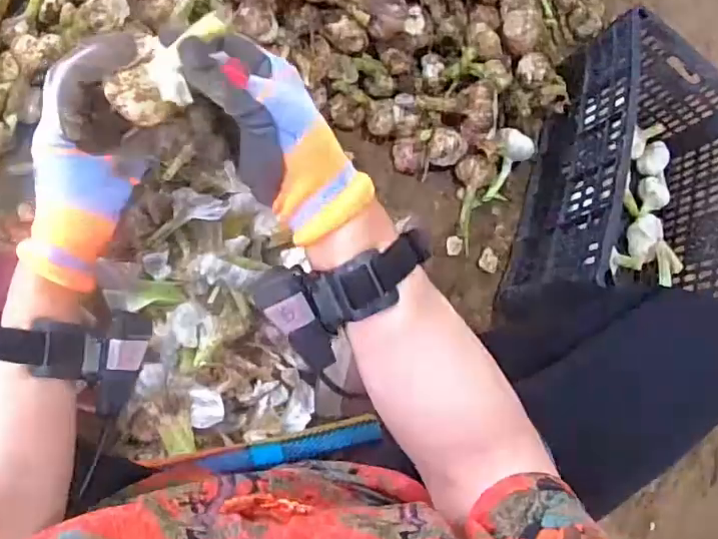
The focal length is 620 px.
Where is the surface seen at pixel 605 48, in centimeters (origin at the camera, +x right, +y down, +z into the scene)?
(40.3, -31.8, 85.8)

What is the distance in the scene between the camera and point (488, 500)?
324 millimetres

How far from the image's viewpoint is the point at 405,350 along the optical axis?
0.374m

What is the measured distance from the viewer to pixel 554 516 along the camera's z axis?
0.293 metres

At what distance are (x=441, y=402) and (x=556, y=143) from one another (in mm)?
669

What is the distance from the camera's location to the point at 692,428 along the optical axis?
60.3 centimetres

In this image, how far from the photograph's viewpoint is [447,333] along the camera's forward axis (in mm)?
368

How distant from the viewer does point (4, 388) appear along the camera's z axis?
1.053 ft

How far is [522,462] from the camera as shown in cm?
36.1

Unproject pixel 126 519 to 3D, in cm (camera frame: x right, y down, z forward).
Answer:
(-10.9, 12.9, 27.9)

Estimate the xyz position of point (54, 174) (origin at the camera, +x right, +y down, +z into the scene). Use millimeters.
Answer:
(-182, -58, 336)

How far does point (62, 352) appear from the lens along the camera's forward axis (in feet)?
1.119

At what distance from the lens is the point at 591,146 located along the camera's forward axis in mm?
820
